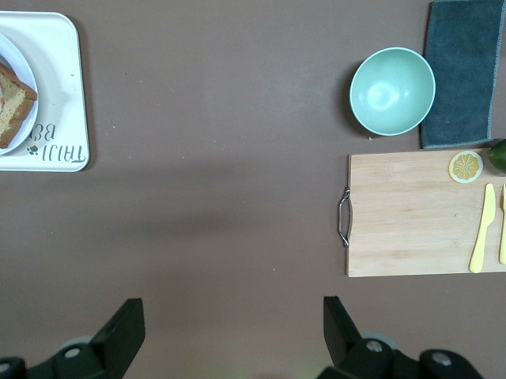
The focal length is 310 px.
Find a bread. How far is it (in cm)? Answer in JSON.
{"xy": [18, 98], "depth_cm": 49.8}
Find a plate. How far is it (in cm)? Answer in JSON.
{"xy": [16, 63], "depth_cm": 52.6}
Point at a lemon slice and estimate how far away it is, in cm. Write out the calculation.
Position in the image: (466, 163)
Edge pixels: (448, 166), (482, 166)
Size in the image = 482 − 448 = 34 px
Real size ≈ 6.0 cm
Depth = focal length × real size ÷ size in the image = 310 × 6.0 ÷ 34 = 54.7 cm
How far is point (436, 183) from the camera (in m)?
0.546
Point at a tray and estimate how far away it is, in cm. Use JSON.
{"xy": [415, 223], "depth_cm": 56.2}
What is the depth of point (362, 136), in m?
0.544
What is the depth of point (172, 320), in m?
0.624
